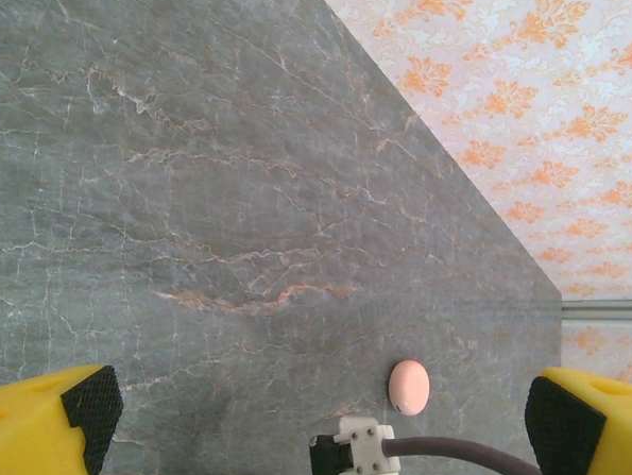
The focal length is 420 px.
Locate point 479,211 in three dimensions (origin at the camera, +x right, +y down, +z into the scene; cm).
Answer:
(23.0, -3.6, 58.4)

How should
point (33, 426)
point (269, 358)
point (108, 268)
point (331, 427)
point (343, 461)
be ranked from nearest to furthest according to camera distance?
point (33, 426) < point (343, 461) < point (108, 268) < point (269, 358) < point (331, 427)

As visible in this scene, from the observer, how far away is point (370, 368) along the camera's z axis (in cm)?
37.9

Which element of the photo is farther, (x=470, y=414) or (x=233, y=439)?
(x=470, y=414)

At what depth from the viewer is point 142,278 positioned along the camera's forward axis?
0.802 feet

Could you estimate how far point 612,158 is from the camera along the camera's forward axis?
1.570 feet

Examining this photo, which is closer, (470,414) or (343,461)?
(343,461)

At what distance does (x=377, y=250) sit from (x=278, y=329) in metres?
0.142

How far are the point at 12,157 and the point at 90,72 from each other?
0.067 meters

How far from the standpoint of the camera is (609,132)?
0.448m

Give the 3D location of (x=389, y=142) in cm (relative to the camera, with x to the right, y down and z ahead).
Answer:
(7.8, -10.1, 44.4)

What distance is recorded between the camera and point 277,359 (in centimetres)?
30.6

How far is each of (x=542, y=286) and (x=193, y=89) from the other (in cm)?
68.3

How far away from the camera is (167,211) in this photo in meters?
0.260

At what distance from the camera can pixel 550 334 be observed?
73.1cm

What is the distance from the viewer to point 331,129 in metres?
0.380

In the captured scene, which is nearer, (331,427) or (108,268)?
(108,268)

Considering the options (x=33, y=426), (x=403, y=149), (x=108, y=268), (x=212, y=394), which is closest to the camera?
(x=33, y=426)

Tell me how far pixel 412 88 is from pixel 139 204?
337mm

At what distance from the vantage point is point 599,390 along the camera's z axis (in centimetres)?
7.5

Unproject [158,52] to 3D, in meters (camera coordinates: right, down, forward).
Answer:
(-0.102, -0.120, 0.268)

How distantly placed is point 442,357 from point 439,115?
27.9 cm

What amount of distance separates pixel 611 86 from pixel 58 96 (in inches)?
18.40
